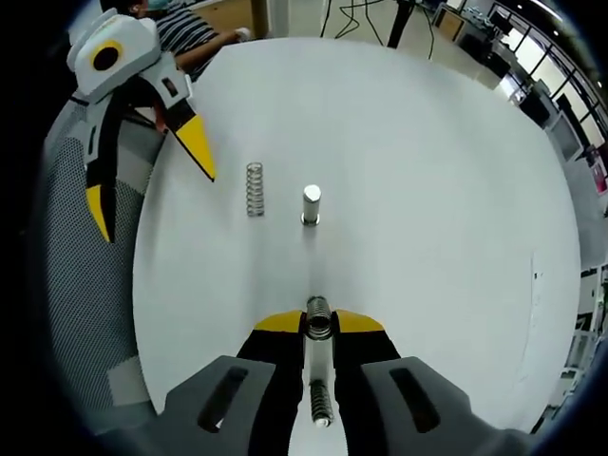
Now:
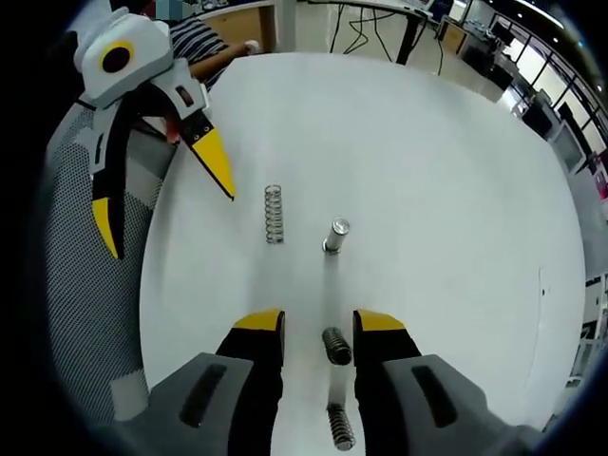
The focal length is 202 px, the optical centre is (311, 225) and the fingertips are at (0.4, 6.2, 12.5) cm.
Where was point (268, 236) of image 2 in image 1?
[249, 210]
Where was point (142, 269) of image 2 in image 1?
[135, 253]
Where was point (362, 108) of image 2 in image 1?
[348, 90]
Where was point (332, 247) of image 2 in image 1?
[308, 218]
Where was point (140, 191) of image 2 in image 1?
[132, 178]
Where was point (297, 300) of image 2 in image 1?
[279, 272]
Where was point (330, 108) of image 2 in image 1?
[315, 90]
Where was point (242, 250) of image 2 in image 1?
[226, 226]
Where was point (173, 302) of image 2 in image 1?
[164, 283]
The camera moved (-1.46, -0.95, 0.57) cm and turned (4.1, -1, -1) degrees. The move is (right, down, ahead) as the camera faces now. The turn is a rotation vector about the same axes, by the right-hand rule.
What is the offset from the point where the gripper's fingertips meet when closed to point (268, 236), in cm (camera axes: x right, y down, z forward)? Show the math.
Same point in image 1: (249, 210)
Lens distortion: small
With the camera's turn undone = (249, 210) rotated by (-4.1, 1, 1) degrees = (253, 223)
Parallax in x = 253 - 268 = -15 px
Pixels from centre = 253 - 311 = -58 px
Depth = (focal length * move right - pixels from centre * move ahead) / parallax = (202 * (-1.46) - (-58) * 0.57) / (-15) = (-294.92 - (-33.06)) / (-15) = -261.86 / (-15) = 17.5 cm
Right of the camera = (x - centre x) * depth / focal length = (268 - 311) * 17.5 / 202 = -3.7 cm
Down from the camera = (y - centre y) * depth / focal length = (236 - 225) * 17.5 / 202 = 1.0 cm
Offset = (right, down, depth) - fingertips = (-3.7, 1.0, 17.5) - (0.4, 6.2, 12.5) = (-4.1, -5.2, 5.0) cm
If I closed now, would that point be between the fingertips? no
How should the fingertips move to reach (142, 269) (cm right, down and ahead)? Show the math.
Same point in image 1: (135, 253)
Lens distortion: too large to triangulate
Depth: about 16.2 cm
Right of the camera: about -18.8 cm
Down from the camera: about 4.9 cm
Offset = (right, down, depth) - fingertips = (-18.8, 4.9, 16.2) - (0.4, 6.2, 12.5) = (-19.2, -1.3, 3.7) cm
If I closed now, would that point be between the fingertips? no
